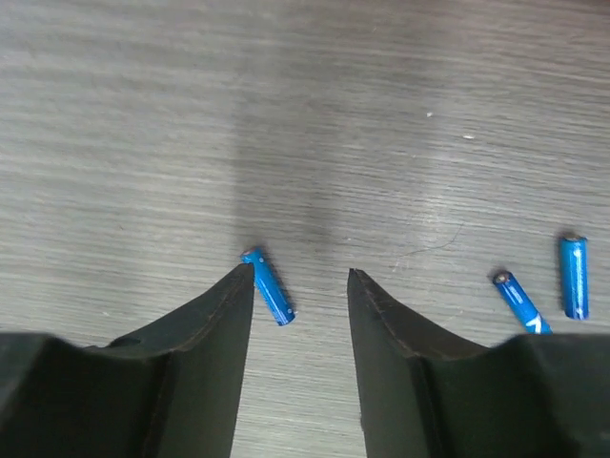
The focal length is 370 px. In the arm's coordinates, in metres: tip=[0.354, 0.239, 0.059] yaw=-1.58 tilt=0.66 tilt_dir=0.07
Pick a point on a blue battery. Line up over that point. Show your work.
Blue battery: at (270, 286)
Spot straight below the gripper: (306, 246)
Offset right in the image ~ -0.018 m
Offset up in the image ~ -0.020 m
Image right, in the arm's axes = (cos(yaw), sin(yaw)) = (cos(-1.58), sin(-1.58)) = (-0.009, -1.000)
Image up, in the arm's axes = (-sin(yaw), cos(yaw)) = (1.000, -0.009)
Move = offset right * image right + offset up * image up = -0.018 * (-0.009, -1.000) + (-0.020) * (1.000, -0.009) = (-0.020, 0.018) m
Target = tip + move = (0.354, 0.239) + (-0.020, 0.018) = (0.334, 0.257) m
Distance to move = sqrt((-0.020)**2 + 0.018**2) = 0.027 m
Lined up to begin with (within 0.02 m)? 0.027 >= 0.02, so no
